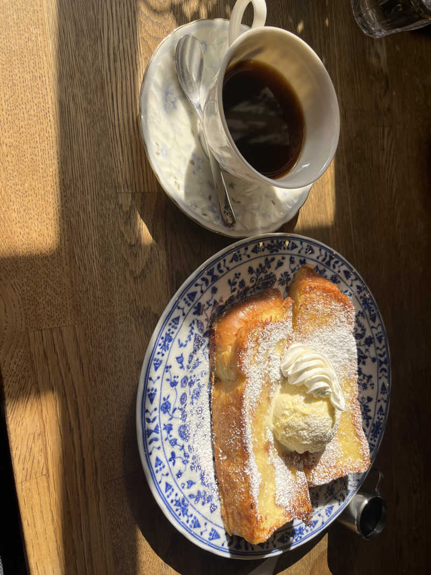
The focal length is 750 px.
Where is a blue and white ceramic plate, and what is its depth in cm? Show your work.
Position in the image: (189, 387)
Endpoints: (189, 537), (294, 236)
Apparent span = √((294 − 189)² + (537 − 236)²) = 319 px
Physical span ≈ 22.0 cm
Distance from the camera = focal length × physical span ÷ apparent span = 750 × 22.0 ÷ 319 = 51.7 cm
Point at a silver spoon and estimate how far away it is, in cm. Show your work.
Position in the image: (190, 89)
Endpoints: (183, 36), (229, 224)
Apparent span = √((229 − 183)² + (224 − 36)²) = 194 px
Physical span ≈ 13.0 cm
Distance from the camera = focal length × physical span ÷ apparent span = 750 × 13.0 ÷ 194 = 50.3 cm
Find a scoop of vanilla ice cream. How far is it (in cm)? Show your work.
Position in the image: (303, 419)
Endpoints: (275, 396), (329, 440)
Apparent span = √((329 − 275)² + (440 − 396)²) = 70 px
Physical span ≈ 4.8 cm
Distance from the camera = focal length × physical span ÷ apparent span = 750 × 4.8 ÷ 70 = 51.4 cm
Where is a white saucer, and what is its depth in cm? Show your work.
Position in the image: (187, 148)
Endpoints: (156, 48), (244, 234)
Apparent span = √((244 − 156)² + (234 − 48)²) = 206 px
Physical span ≈ 14.0 cm
Distance from the camera = focal length × physical span ÷ apparent span = 750 × 14.0 ÷ 206 = 51.0 cm
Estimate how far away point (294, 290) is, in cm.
54.4
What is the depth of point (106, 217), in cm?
51.0
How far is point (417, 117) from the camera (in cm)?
63.2
